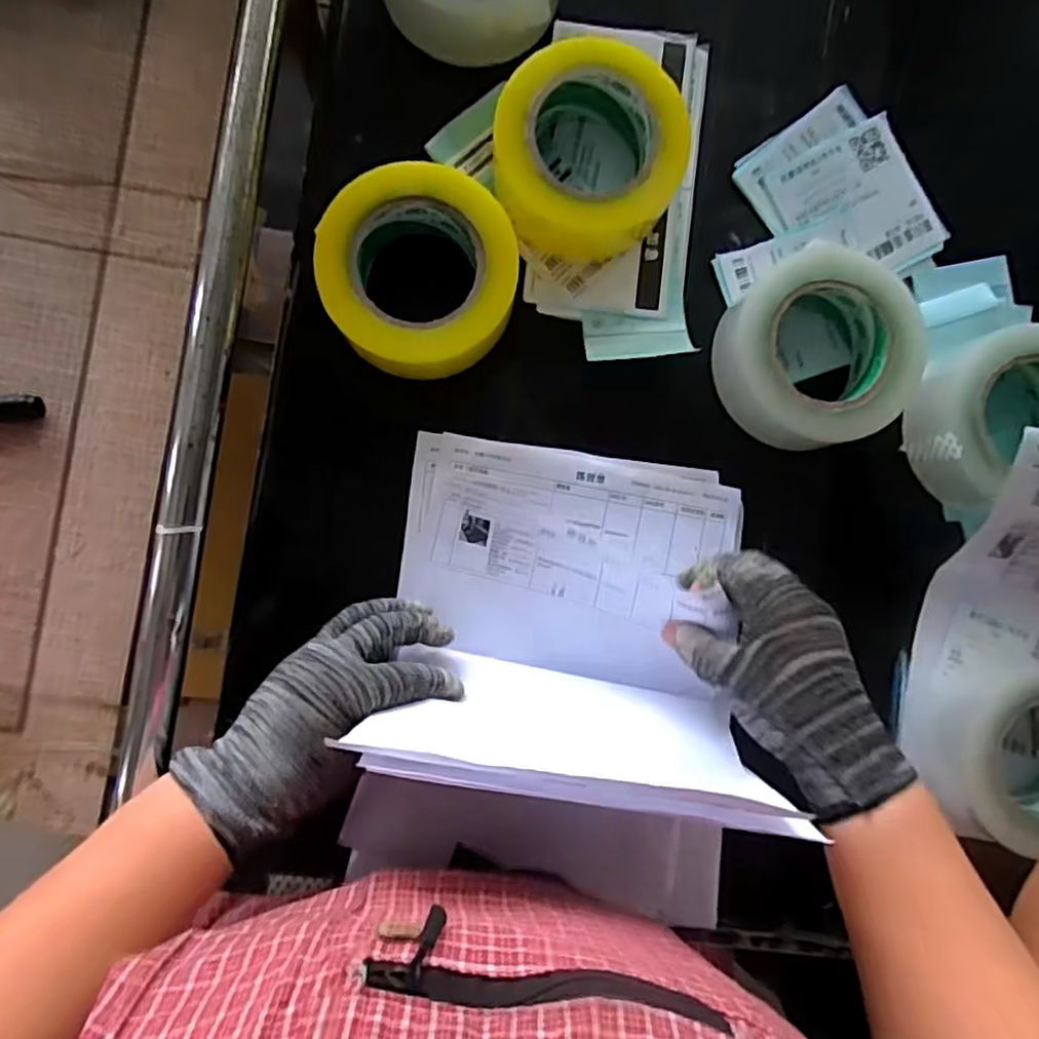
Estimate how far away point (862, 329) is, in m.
0.429
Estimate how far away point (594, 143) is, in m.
0.422
